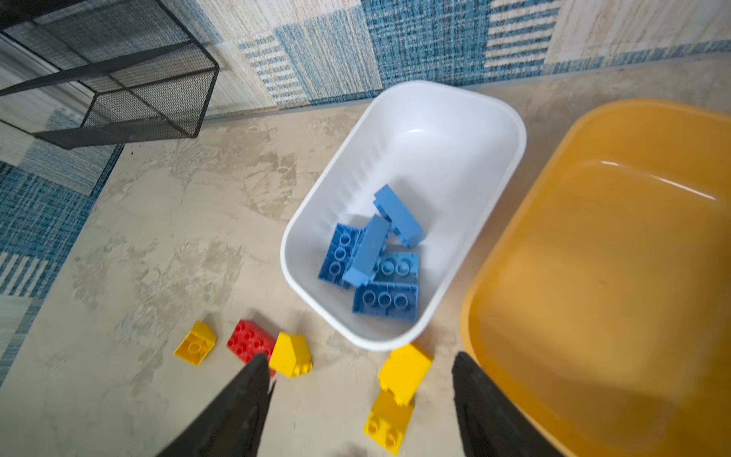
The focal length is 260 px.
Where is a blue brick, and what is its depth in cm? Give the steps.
Position in the image: (379, 300)
Edge pixels: (353, 300), (417, 303)
Apparent size = sqrt((417 - 353)**2 + (303 - 300)**2) = 64 px
Actual size ~ 6.3 cm
Distance from the camera = focal length * actual size / apparent size = 260 * 6.3 / 64 = 25.6 cm
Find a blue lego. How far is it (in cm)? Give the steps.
Position in the image: (346, 235)
Edge pixels: (333, 283), (352, 227)
Apparent size = sqrt((352 - 333)**2 + (283 - 227)**2) = 59 px
Actual size ~ 6.3 cm
Distance from the camera = focal length * actual size / apparent size = 260 * 6.3 / 59 = 27.8 cm
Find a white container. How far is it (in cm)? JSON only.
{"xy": [435, 140], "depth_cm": 31.6}
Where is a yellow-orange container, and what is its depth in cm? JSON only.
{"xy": [597, 308], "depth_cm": 21.5}
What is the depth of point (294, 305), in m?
0.31
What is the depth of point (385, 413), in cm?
21.9
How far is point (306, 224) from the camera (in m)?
0.28
